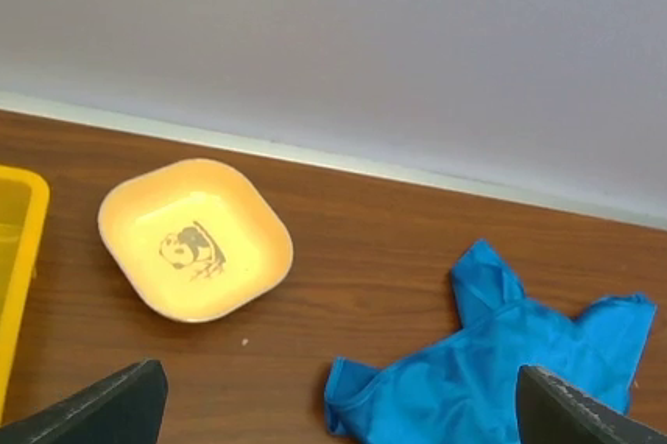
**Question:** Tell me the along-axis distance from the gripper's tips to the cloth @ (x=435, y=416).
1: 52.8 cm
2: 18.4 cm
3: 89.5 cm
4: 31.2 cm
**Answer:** 2

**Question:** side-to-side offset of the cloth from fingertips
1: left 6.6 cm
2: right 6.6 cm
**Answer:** 2

